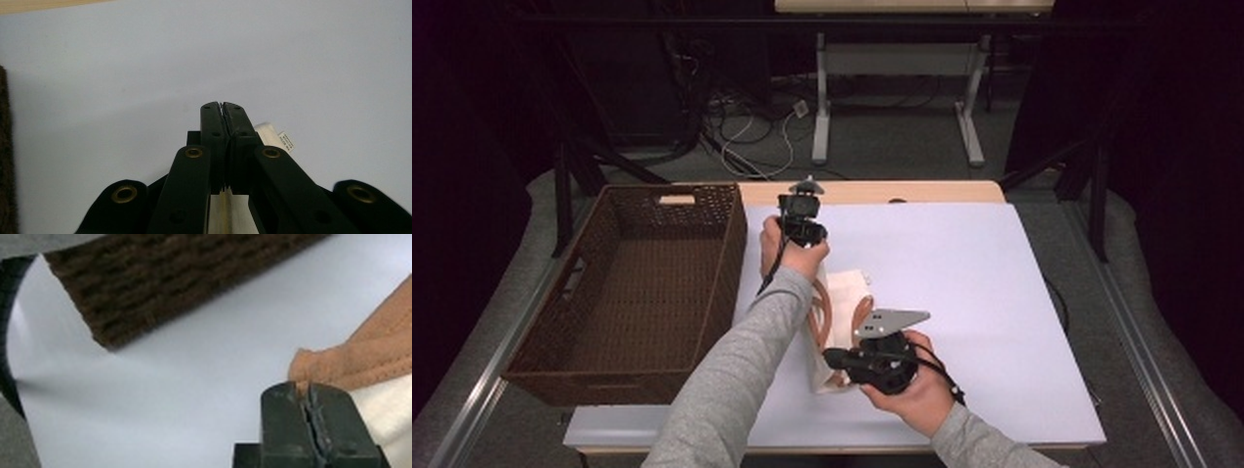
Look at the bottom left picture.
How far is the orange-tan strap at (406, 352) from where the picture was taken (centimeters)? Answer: 12.1 cm from the camera.
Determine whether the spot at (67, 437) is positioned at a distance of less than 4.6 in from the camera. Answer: nope
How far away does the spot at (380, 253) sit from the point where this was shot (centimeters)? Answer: Its depth is about 28.2 cm.
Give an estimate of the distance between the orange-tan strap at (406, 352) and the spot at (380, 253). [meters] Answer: Best guess: 0.181 m.
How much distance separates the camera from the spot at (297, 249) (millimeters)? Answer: 305 mm, roughly.
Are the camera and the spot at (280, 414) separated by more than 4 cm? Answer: yep
